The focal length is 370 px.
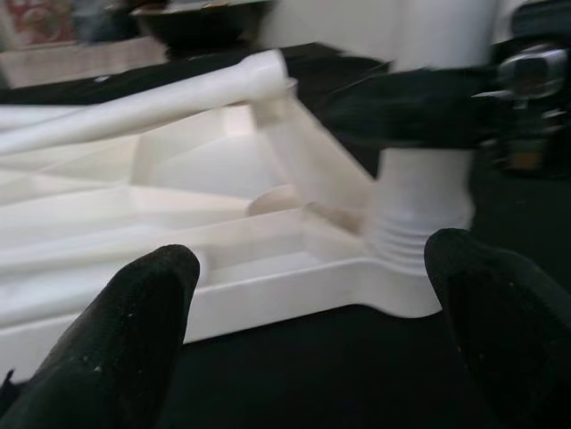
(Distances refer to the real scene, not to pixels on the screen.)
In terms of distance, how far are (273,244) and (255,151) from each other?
0.146 meters

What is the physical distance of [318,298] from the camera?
176 millimetres

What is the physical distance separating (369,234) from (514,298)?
0.338 feet

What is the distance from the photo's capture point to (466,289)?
79 millimetres

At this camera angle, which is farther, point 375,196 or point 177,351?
point 375,196

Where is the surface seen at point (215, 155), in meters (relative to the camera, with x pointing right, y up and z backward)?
(-0.067, 0.055, -0.324)

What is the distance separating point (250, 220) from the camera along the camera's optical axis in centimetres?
19.7

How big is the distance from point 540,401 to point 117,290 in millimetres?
78

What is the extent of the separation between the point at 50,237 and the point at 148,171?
4.03 inches

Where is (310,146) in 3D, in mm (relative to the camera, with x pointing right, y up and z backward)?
(19, 61, -310)

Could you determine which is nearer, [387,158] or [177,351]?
[177,351]

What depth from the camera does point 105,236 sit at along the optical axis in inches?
7.98

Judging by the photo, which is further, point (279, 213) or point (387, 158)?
point (279, 213)

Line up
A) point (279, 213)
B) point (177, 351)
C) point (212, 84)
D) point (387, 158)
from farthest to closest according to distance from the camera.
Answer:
point (212, 84) > point (279, 213) > point (387, 158) > point (177, 351)

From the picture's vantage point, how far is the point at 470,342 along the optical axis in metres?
0.079

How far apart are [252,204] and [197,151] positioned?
0.493ft

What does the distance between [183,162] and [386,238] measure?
0.682 ft

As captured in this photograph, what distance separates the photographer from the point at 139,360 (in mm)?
65

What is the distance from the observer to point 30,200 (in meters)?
0.205

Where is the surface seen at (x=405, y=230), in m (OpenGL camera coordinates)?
(0.050, -0.006, -0.153)

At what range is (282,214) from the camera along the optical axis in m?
0.198

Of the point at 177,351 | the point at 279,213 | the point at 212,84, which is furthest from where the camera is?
the point at 212,84

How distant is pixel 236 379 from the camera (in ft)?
0.539
